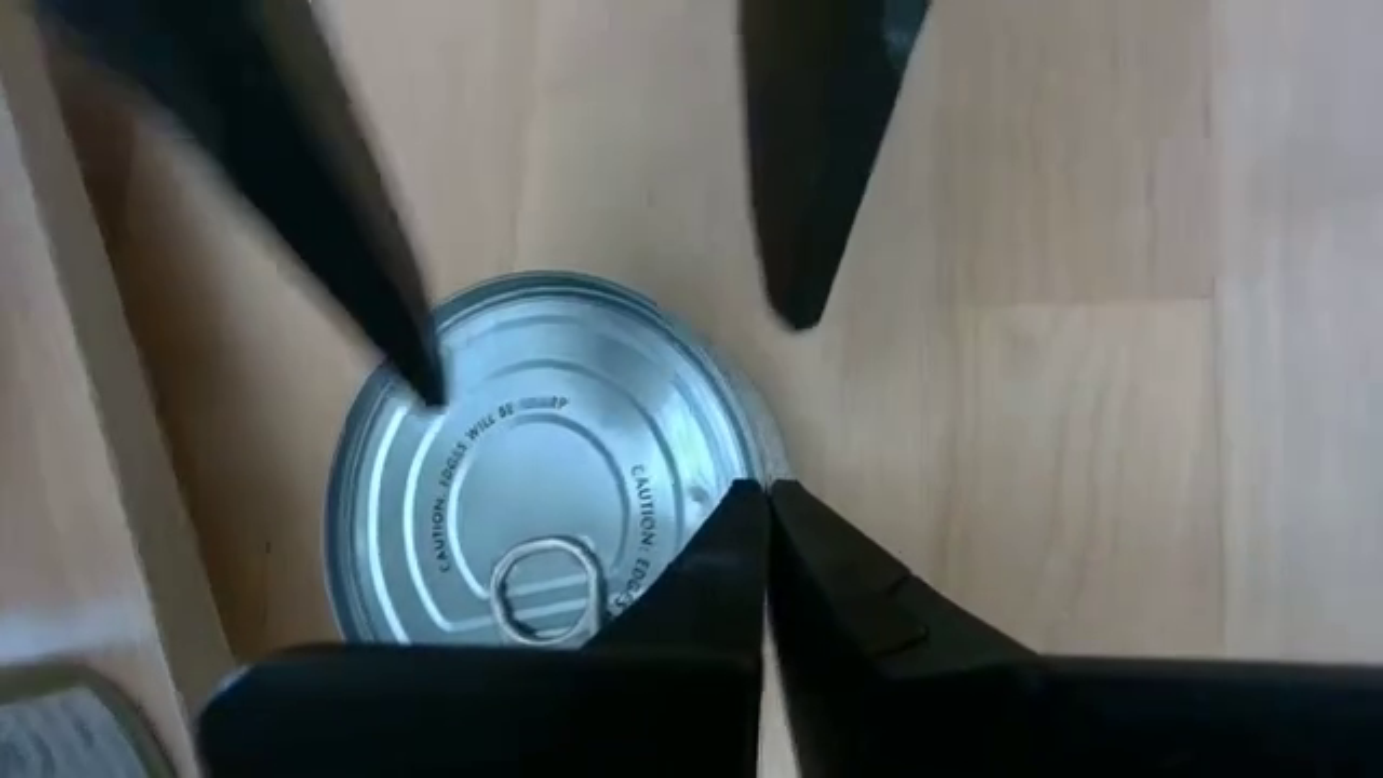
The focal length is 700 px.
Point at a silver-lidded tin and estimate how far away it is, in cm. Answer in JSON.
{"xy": [515, 493], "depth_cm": 12.3}
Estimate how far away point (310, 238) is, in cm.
7.2
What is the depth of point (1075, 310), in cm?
12.6
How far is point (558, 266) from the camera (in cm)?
16.1
